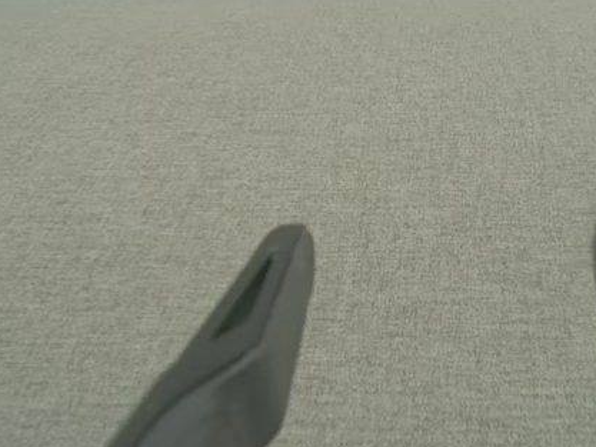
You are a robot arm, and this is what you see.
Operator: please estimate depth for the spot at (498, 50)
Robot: Depth: 33.0 cm.
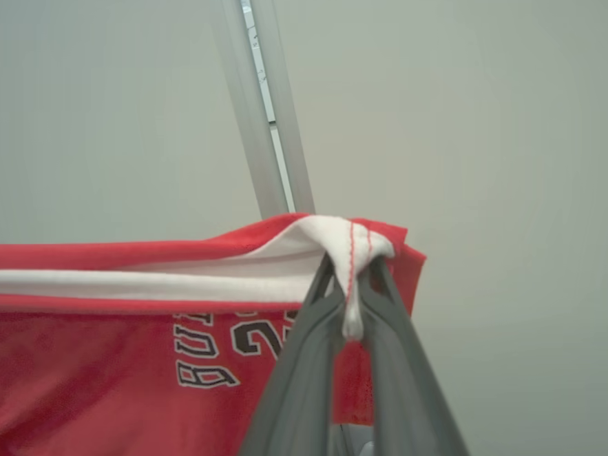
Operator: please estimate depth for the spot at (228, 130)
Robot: Depth: 38.2 cm.
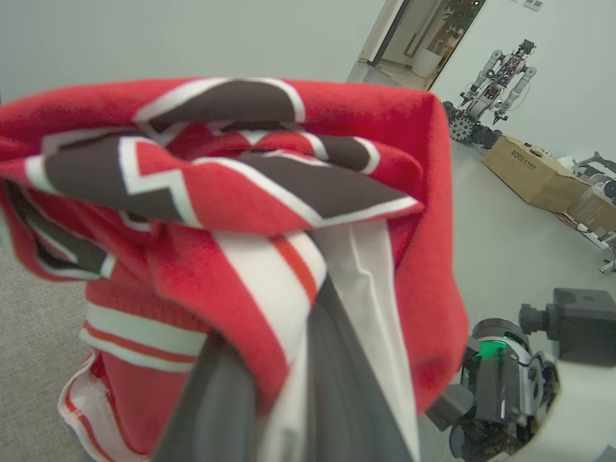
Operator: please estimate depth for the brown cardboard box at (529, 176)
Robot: Depth: 217.5 cm.
